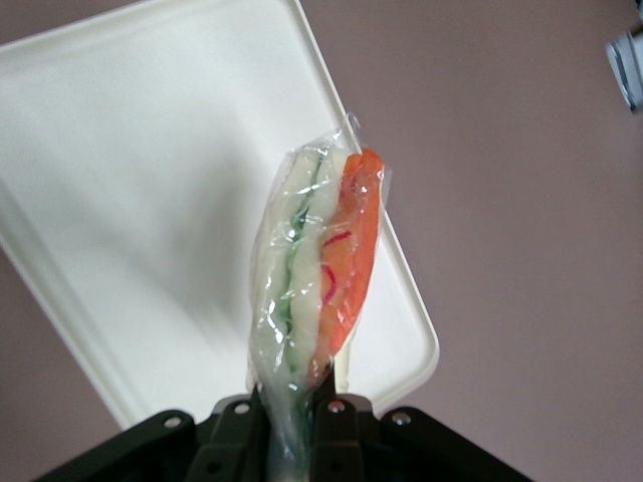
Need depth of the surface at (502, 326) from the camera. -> About 16.0 inches
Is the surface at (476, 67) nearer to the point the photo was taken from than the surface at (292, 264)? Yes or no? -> No
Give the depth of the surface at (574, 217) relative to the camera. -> About 16.6 inches
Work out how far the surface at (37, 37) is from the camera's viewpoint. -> About 10.5 inches
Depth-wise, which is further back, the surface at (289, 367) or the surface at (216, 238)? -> The surface at (216, 238)
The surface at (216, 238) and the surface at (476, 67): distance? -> About 11.5 inches
